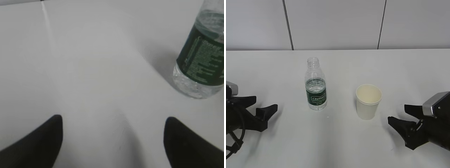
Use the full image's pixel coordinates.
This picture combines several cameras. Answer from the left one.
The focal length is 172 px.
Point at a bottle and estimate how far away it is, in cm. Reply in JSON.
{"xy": [203, 59], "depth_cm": 17.5}
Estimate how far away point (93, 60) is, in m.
0.250
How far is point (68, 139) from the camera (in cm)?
16.3
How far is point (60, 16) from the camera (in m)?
0.339
